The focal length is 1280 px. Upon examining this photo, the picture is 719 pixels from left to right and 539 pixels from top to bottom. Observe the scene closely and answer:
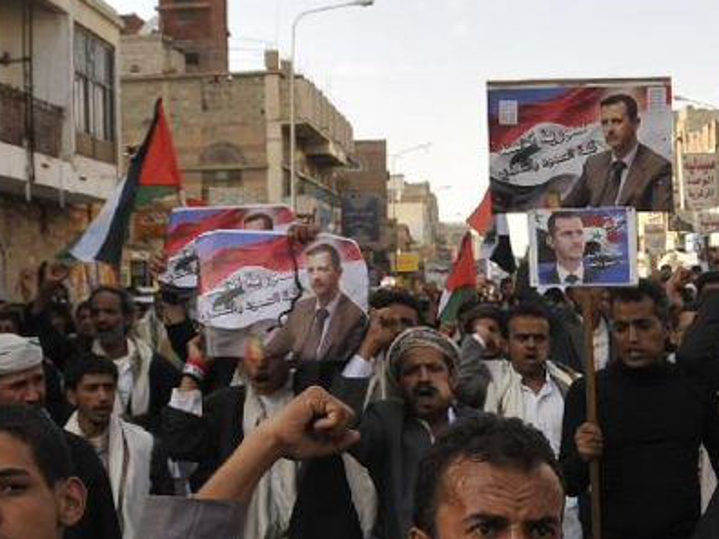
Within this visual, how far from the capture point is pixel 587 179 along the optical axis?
21.5 feet

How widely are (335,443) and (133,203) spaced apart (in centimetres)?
810

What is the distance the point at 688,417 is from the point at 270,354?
1.76m

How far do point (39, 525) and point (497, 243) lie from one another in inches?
512

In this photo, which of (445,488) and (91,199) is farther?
(91,199)

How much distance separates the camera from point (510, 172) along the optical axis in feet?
21.6

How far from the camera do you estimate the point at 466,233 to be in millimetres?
12657

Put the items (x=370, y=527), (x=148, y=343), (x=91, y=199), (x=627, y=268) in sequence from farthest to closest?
(x=91, y=199)
(x=148, y=343)
(x=627, y=268)
(x=370, y=527)

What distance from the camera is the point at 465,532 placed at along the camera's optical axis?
204cm

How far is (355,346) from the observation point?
217 inches

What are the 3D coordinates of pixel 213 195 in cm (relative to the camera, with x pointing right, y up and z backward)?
(-556, 281, -5039)

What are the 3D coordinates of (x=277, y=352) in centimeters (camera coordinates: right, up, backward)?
(-34, -35, -546)

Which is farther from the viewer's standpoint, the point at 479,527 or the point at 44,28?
the point at 44,28

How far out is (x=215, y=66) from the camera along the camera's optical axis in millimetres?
56300

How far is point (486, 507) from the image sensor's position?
204 cm

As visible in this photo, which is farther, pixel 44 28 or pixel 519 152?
pixel 44 28

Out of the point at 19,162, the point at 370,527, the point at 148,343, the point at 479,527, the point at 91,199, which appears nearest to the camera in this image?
the point at 479,527

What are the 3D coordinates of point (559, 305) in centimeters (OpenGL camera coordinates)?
(185, -33, -1177)

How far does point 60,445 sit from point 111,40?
27363 mm

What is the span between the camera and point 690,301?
12.2 metres

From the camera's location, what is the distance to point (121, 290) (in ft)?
26.3

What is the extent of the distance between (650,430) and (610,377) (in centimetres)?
32

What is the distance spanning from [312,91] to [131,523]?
1875 inches
